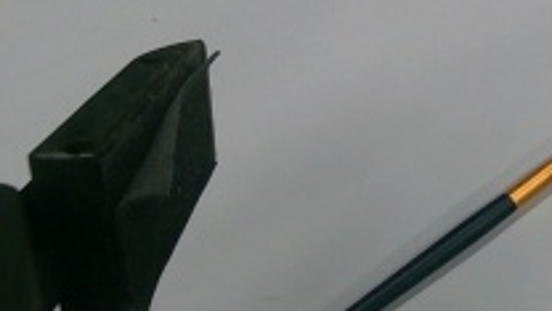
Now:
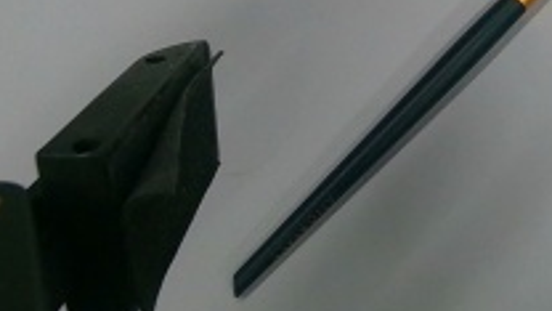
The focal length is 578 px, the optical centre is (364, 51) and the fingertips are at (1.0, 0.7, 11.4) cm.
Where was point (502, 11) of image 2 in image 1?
[498, 206]
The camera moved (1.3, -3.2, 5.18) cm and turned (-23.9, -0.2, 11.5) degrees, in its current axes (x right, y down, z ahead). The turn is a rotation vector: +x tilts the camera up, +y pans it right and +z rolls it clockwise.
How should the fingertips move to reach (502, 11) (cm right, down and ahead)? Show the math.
Match in image 1: (498, 206)
Lens distortion: small
Without the rotation = (498, 206) rotated by (23.9, 0.2, -11.5) degrees = (502, -68)
Shift in y = -68 - 11 = -79 px
Pixels from centre = -68 - 51 = -119 px
Depth = (focal length * move down - pixels from centre * move ahead) / shift = (578 * (-3.2) - (-119) * 5.18) / (-79) = (-1849.6 - (-616.42)) / (-79) = -1233.18 / (-79) = 15.6 cm
Right of the camera = (x - centre x) * depth / focal length = (502 - 364) * 15.6 / 578 = 3.7 cm
Down from the camera = (y - centre y) * depth / focal length = (11 - 51) * 15.6 / 578 = -1.1 cm
From the fingertips = (right, down, depth) - fingertips = (3.7, -1.1, 15.6) - (1.0, 0.7, 11.4) = (2.7, -1.8, 4.2) cm
Between the fingers? no
